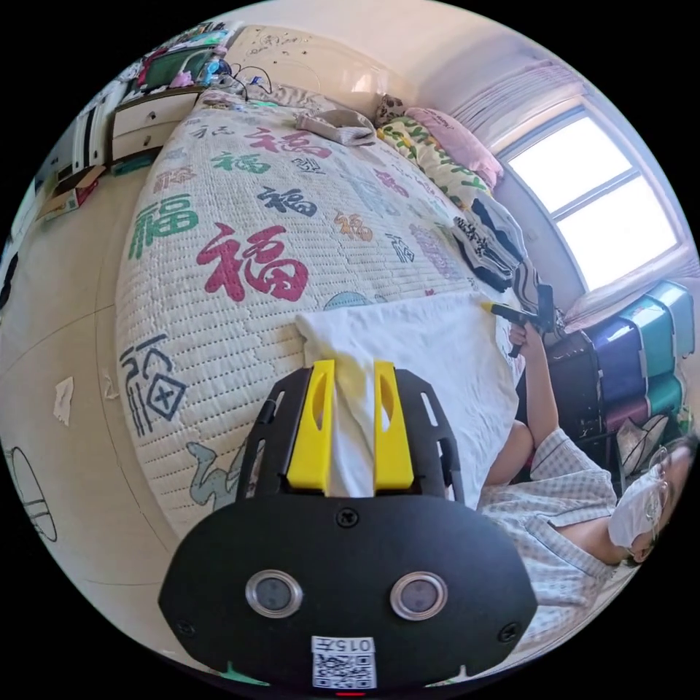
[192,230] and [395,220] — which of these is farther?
[395,220]

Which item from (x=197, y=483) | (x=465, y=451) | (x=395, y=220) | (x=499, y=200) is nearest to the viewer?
(x=197, y=483)

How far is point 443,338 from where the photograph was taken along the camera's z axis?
326 millimetres

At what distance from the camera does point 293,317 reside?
199 mm

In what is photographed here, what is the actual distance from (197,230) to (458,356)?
0.429 metres

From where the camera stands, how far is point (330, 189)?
30.9 cm

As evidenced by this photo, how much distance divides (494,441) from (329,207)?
52.6 cm

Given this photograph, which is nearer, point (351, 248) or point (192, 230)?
point (192, 230)

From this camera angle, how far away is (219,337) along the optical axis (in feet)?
0.501

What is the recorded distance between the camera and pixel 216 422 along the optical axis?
0.430ft

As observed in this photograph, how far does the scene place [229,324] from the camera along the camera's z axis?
0.161m

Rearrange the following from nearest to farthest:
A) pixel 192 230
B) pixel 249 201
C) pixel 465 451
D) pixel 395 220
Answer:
pixel 192 230 < pixel 249 201 < pixel 465 451 < pixel 395 220

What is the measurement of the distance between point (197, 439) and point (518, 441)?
2.392 feet

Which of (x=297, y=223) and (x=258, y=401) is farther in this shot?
(x=297, y=223)

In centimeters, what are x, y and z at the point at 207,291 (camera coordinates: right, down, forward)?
(-13.7, -6.2, 15.8)

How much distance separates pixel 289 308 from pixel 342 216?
0.695 feet

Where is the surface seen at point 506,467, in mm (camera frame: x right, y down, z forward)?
(453, 327, 451)

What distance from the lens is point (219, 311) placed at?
0.522ft

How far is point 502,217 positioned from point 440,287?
0.414 metres

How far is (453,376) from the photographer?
12.16 inches

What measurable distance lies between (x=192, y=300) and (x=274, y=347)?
0.092m

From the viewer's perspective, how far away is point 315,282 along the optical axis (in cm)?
22.9

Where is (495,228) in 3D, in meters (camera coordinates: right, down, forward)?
(0.453, -0.410, 0.480)
